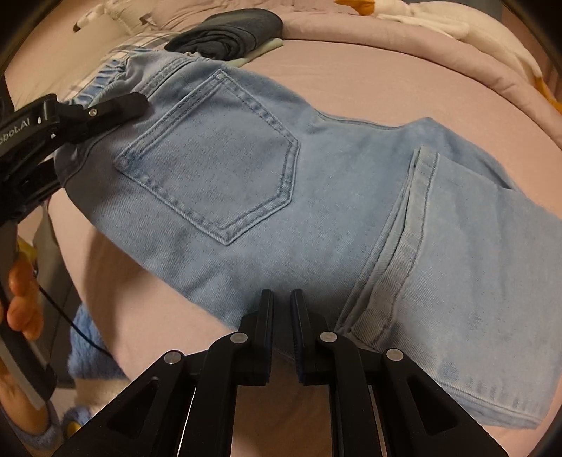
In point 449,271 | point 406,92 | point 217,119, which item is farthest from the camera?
point 406,92

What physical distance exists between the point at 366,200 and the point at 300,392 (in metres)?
0.130

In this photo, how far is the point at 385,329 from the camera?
9.6 centimetres

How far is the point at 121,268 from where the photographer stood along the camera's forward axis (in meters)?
0.182

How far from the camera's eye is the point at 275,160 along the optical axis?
0.147 metres

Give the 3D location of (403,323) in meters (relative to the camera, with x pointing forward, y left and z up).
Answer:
(0.095, -0.066, -0.045)

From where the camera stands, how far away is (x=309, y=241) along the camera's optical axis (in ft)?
0.421

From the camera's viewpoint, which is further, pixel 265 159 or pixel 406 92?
pixel 406 92

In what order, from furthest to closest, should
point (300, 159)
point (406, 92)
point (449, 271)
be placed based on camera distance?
1. point (406, 92)
2. point (300, 159)
3. point (449, 271)

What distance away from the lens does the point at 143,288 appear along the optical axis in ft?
0.548

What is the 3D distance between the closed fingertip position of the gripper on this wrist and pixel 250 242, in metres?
0.038

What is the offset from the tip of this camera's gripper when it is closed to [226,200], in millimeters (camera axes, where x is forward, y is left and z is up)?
(1, 33, 60)

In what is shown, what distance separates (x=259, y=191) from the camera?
0.139 meters

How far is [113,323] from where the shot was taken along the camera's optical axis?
15.9 centimetres

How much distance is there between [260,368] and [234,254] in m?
0.075

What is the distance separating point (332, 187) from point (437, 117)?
0.645ft

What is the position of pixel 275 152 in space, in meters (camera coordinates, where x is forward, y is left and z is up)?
(0.148, 0.002, 0.062)

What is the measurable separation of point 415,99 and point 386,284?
25.8 cm

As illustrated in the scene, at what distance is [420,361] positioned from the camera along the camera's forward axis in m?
0.081

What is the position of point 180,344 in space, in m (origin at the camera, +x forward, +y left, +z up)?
(0.141, 0.076, -0.082)

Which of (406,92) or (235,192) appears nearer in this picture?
(235,192)

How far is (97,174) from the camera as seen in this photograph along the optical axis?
0.090 m

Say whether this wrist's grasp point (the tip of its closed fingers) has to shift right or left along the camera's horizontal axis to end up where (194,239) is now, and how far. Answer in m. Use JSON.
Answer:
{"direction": "left", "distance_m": 0.050}

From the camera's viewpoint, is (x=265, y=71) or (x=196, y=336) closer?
(x=196, y=336)

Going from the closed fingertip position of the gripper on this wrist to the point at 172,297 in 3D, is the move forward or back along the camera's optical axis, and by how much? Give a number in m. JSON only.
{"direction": "forward", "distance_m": 0.028}

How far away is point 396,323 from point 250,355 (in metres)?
0.078

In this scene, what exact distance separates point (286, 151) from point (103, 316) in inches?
9.63
